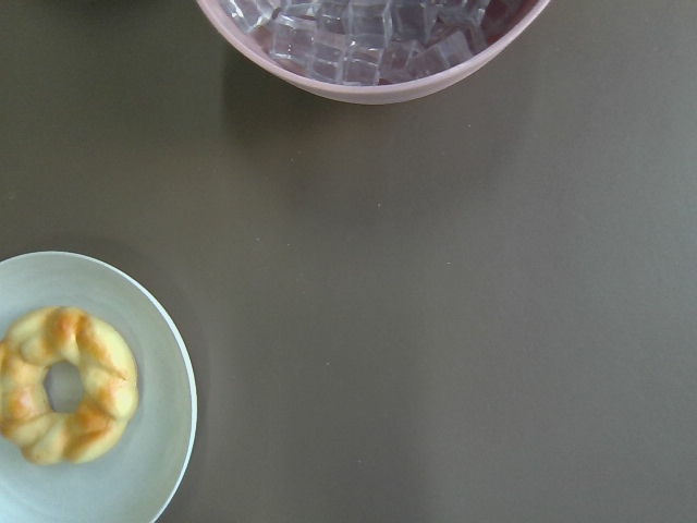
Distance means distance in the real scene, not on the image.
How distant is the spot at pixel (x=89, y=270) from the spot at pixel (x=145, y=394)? In the real scene, the spot at pixel (x=145, y=394) and the spot at pixel (x=89, y=270) are separated by 3.6 inches, point to point.
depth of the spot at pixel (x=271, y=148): The photo places the spot at pixel (x=271, y=148) at a depth of 13.3 inches.
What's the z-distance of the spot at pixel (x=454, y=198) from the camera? Measured from the camera, the spot at pixel (x=454, y=198) is 12.7 inches away.
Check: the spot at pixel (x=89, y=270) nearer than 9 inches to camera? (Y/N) N
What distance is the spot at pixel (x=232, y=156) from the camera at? The photo places the spot at pixel (x=232, y=156) at a depth of 13.5 inches.
